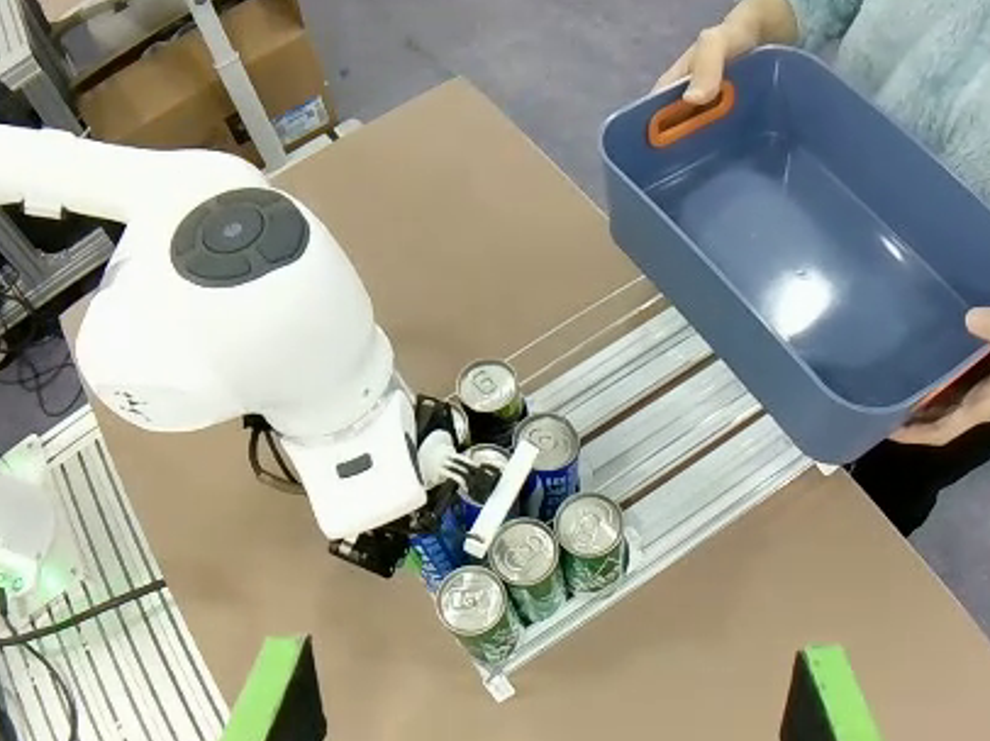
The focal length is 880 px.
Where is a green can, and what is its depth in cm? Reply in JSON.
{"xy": [476, 615], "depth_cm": 62.2}
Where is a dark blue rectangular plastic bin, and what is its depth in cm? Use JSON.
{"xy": [827, 257], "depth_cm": 62.5}
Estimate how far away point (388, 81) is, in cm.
233.7
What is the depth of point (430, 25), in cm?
243.0
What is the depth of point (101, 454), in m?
1.036
